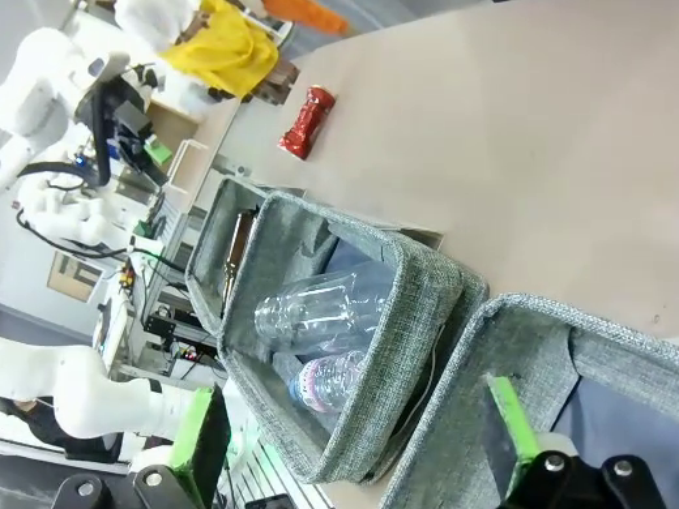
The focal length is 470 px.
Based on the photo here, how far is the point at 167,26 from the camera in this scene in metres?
2.027

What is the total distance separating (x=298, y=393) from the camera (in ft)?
1.646

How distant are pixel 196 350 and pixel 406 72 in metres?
2.198

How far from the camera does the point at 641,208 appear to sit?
11.48 inches

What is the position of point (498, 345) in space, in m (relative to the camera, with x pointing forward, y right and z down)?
(0.288, 0.102, 0.058)

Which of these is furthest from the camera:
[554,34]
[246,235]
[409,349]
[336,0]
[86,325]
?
[86,325]

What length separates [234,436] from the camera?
0.911 m

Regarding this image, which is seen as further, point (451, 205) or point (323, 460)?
point (451, 205)

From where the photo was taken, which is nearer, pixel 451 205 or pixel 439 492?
pixel 439 492

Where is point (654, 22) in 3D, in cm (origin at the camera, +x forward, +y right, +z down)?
(31.6, 27.6, -20.6)

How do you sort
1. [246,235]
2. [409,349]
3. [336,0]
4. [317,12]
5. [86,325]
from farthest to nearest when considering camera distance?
1. [86,325]
2. [317,12]
3. [336,0]
4. [246,235]
5. [409,349]

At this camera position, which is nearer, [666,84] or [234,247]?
[666,84]

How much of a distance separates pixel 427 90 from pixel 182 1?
201.9 centimetres

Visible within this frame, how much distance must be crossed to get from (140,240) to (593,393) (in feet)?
7.209

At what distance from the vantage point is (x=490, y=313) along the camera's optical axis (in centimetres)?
27.0

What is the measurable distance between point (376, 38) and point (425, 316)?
585 mm

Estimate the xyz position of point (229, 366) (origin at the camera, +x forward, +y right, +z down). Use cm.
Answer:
(55.9, -13.5, 13.6)

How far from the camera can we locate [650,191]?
288 mm

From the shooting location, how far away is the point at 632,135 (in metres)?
0.314

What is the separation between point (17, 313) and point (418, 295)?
546.0 centimetres

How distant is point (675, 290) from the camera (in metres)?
0.252

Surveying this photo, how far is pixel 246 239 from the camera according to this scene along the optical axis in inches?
32.80

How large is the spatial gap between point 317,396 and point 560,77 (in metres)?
0.383
